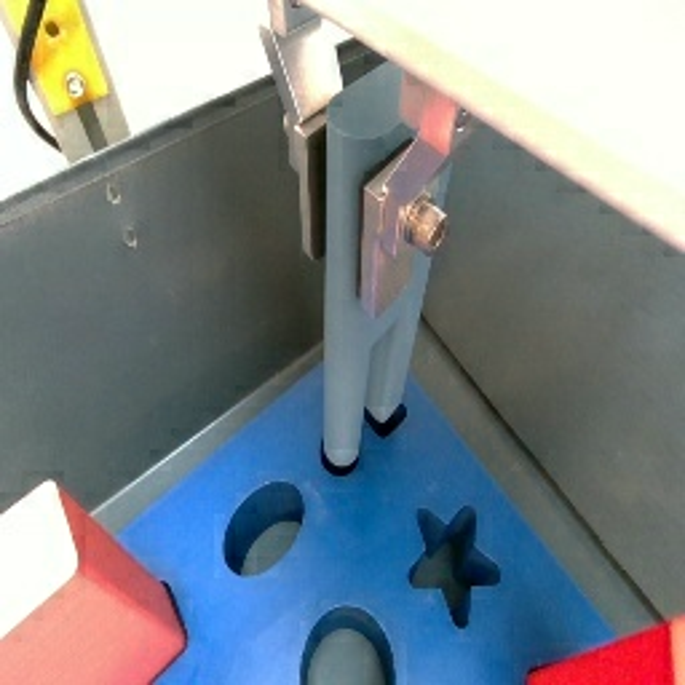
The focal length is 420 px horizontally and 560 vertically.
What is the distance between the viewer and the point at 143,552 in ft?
0.694

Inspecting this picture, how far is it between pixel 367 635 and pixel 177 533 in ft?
0.360

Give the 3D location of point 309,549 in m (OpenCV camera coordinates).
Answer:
(-0.013, 0.080, 0.213)

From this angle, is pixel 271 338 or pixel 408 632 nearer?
pixel 408 632

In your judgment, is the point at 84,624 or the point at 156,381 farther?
the point at 156,381

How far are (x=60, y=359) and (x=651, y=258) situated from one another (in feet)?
1.124

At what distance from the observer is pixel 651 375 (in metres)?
0.243

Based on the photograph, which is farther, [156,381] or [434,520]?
[156,381]

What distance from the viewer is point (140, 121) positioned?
50.5cm

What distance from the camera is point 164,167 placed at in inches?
8.79

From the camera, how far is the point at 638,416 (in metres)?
0.247

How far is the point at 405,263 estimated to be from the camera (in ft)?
0.469

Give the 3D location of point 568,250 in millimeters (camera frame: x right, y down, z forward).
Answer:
(154, -45, 273)

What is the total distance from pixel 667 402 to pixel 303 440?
0.210m

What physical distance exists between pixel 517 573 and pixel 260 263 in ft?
0.660

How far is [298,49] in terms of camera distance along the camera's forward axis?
0.118 metres

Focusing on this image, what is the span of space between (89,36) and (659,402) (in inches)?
13.92

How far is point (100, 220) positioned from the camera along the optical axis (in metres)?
0.216

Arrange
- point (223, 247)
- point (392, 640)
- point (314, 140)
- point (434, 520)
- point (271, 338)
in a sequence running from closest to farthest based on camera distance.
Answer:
1. point (314, 140)
2. point (392, 640)
3. point (434, 520)
4. point (223, 247)
5. point (271, 338)

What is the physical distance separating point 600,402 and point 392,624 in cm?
16.8

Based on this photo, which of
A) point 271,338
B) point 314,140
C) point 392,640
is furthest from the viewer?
point 271,338

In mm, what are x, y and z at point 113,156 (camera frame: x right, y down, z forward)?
(-112, -71, 210)

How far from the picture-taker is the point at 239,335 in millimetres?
287
